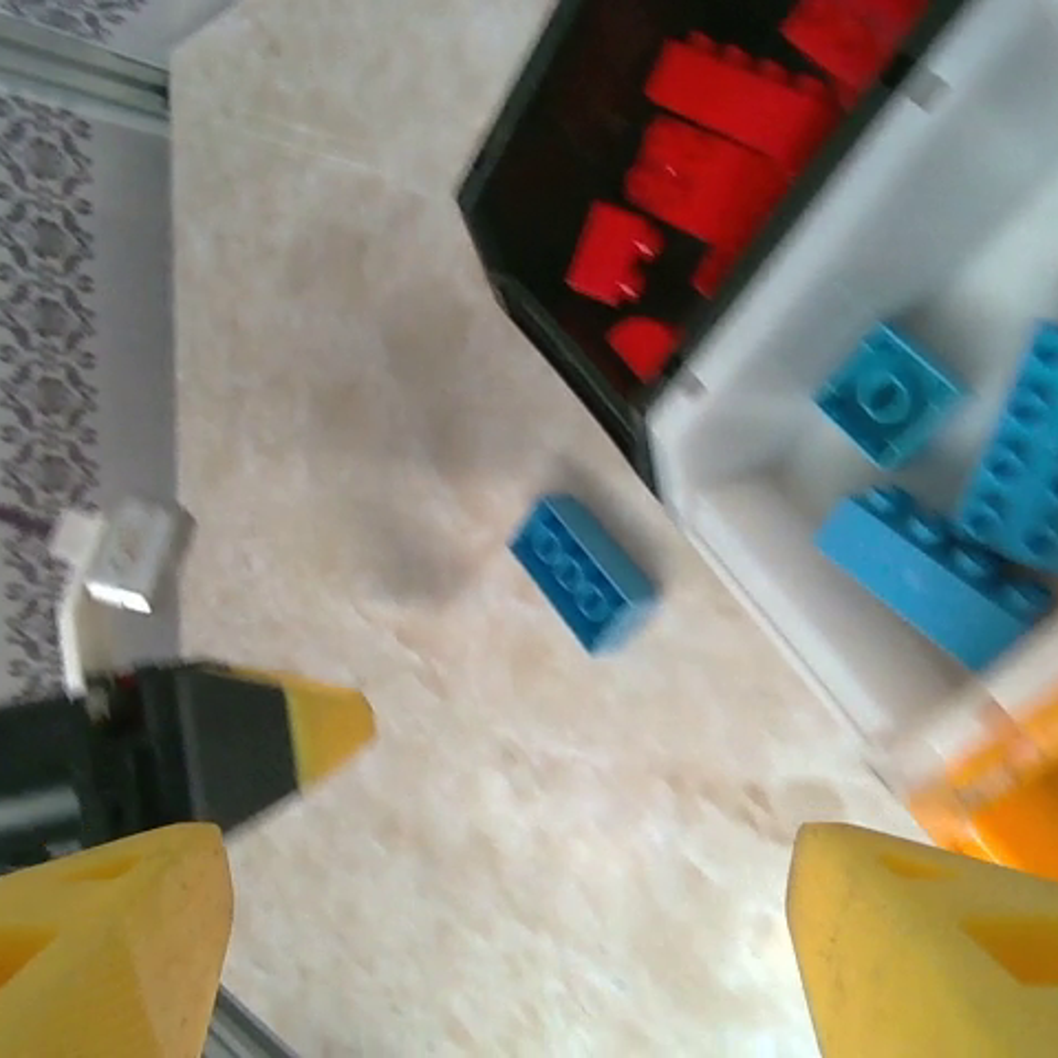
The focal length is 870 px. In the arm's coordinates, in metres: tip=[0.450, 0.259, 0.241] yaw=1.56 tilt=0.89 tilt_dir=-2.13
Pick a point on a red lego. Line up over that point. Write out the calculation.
Red lego: at (620, 241)
Where the gripper would land: (985, 676)
Offset right in the picture: about -0.137 m
Offset up in the picture: about 0.137 m
Picture right, in the arm's axes = (cos(yaw), sin(yaw)) = (cos(1.56), sin(1.56)) = (0.011, 1.000)
Picture up, in the arm's axes = (-sin(yaw), cos(yaw)) = (-1.000, 0.011)
Move = offset right * picture right + offset up * picture up = -0.137 * (0.011, 1.000) + 0.137 * (-1.000, 0.011) = (-0.139, -0.135) m
Target = tip + move = (0.450, 0.259) + (-0.139, -0.135) = (0.311, 0.124) m
Distance to move = sqrt((-0.139)^2 + (-0.135)^2) = 0.194 m
Already lined up (within 0.02 m)? 0.194 >= 0.02, so no
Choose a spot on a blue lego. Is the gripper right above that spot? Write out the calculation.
Blue lego: at (953, 589)
Where the gripper would land: (985, 676)
Offset right in the picture: about -0.022 m
Offset up in the picture: about 0.016 m
Picture right, in the arm's axes = (cos(yaw), sin(yaw)) = (cos(1.56), sin(1.56)) = (0.011, 1.000)
Picture up, in the arm's axes = (-sin(yaw), cos(yaw)) = (-1.000, 0.011)
Move = offset right * picture right + offset up * picture up = -0.022 * (0.011, 1.000) + 0.016 * (-1.000, 0.011) = (-0.016, -0.022) m
Target = tip + move = (0.450, 0.259) + (-0.016, -0.022) = (0.434, 0.237) m
Distance to move = sqrt((-0.016)^2 + (-0.022)^2) = 0.027 m
Lined up (within 0.02 m)? 0.027 >= 0.02, so no
